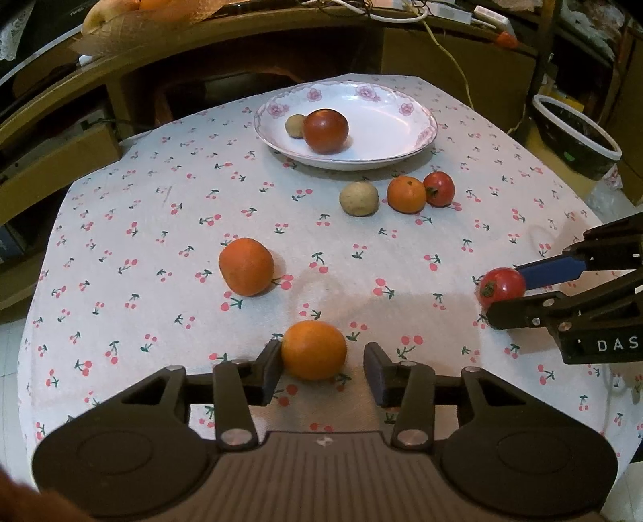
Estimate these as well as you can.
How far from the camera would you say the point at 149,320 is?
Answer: Looks like 18 cm.
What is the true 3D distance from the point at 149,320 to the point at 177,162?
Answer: roughly 19 cm
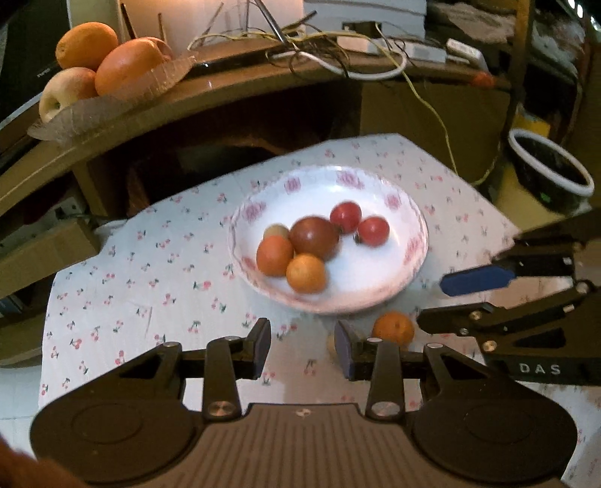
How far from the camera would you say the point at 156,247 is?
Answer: Looks like 29 cm.
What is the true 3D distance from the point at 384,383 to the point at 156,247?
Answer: roughly 30 cm
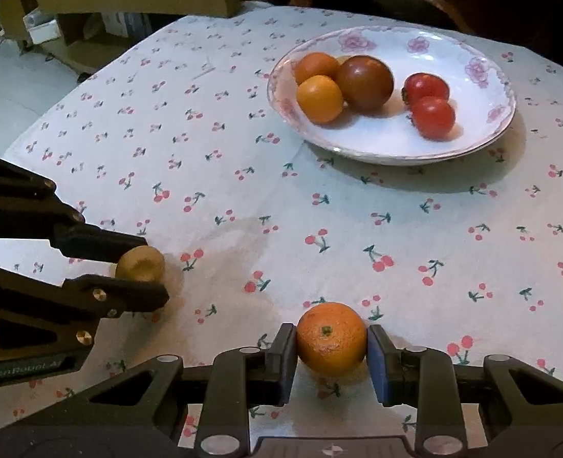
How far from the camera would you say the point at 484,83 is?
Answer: Looks like 26 cm.
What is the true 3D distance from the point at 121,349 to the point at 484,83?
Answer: roughly 32 cm
